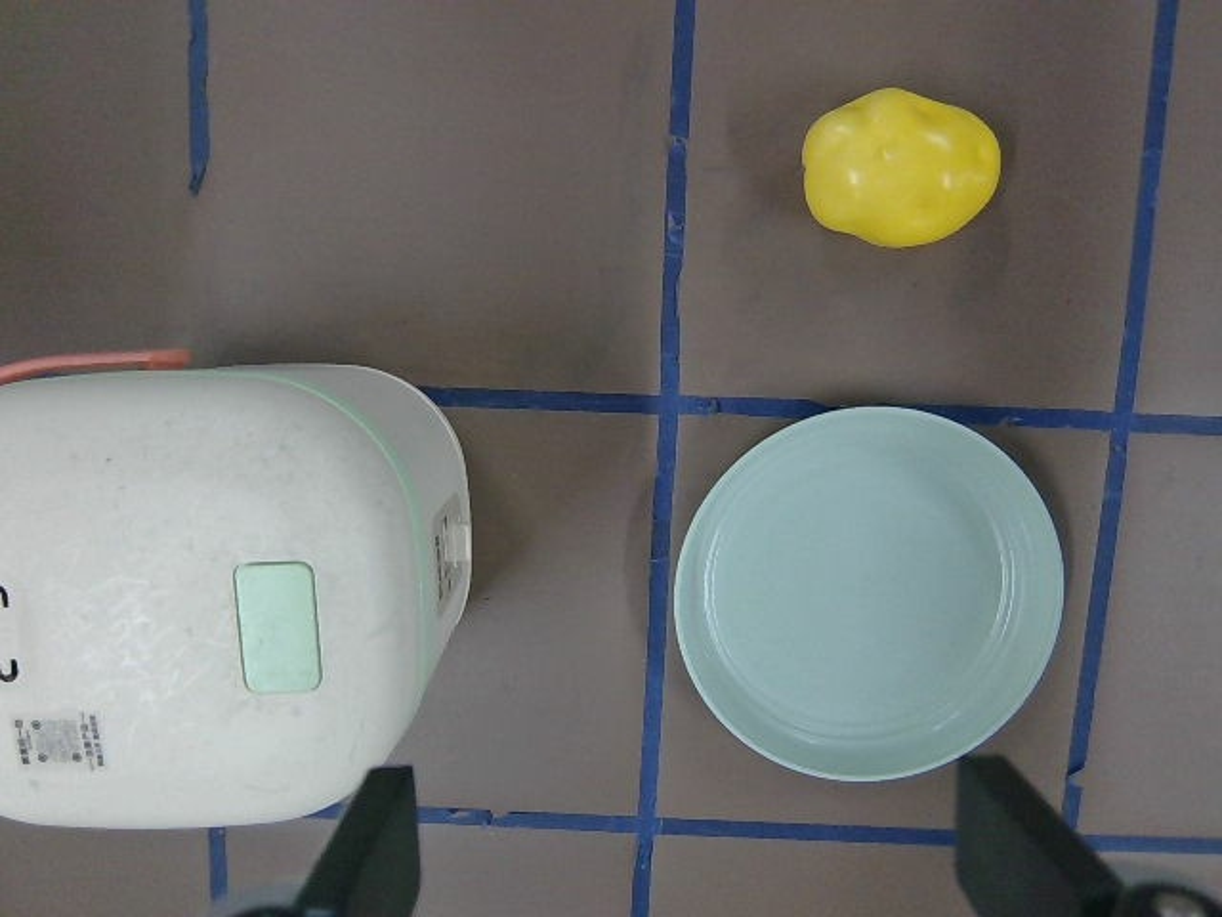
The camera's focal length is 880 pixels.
(1) Suppose a drawer is sized exactly for the green plate @ 871,577. Could the pale green button @ 277,606 go in it?
Solution: Yes
(2) Would taping a card over the right half of the image leave the green plate @ 871,577 mostly uncovered?
Solution: No
(3) Which one is the better candidate to be covered up by placing the other over it, the green plate @ 871,577 or the pale green button @ 277,606?
Solution: The pale green button
